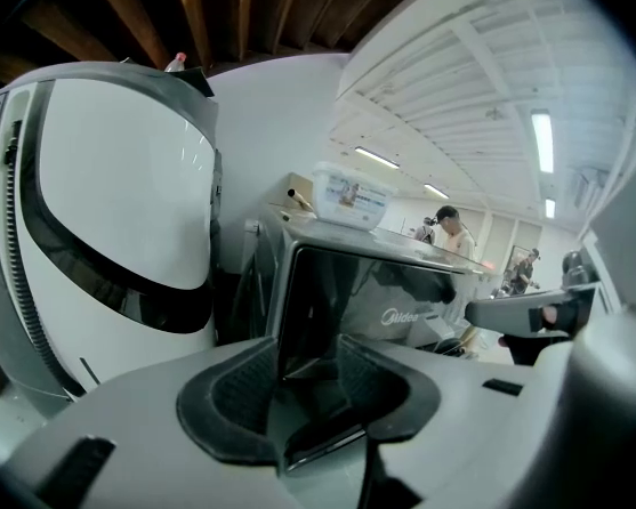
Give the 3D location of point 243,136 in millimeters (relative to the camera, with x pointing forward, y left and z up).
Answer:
(1103, 559, 910)

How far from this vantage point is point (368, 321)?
0.454ft

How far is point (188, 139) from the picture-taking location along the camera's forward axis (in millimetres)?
195

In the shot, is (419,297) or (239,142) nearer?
(419,297)

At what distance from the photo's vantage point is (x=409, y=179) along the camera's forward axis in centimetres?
438.2

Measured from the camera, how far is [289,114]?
119.0 centimetres

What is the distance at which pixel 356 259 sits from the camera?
0.407 feet

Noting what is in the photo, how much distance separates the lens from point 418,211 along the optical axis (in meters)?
5.200

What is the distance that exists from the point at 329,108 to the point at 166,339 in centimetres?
190.2

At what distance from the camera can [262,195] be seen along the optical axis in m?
1.348

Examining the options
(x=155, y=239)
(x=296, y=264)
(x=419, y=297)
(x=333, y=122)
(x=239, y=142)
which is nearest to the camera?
(x=296, y=264)

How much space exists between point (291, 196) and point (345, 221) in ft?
1.537

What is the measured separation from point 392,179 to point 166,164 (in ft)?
17.886

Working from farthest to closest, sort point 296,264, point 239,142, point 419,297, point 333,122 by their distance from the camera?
point 333,122, point 239,142, point 419,297, point 296,264

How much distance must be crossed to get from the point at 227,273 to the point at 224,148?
3.376 ft

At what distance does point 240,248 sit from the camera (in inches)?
55.34

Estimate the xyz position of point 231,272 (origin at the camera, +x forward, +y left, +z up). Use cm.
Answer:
(142.6, 77.4, -15.7)

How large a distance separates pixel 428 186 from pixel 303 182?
457.2cm

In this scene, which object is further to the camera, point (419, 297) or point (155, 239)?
point (155, 239)

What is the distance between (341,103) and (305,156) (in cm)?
145.2

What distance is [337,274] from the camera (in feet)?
0.402

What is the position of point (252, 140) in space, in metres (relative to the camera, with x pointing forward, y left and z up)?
(1.150, 0.499, 0.890)
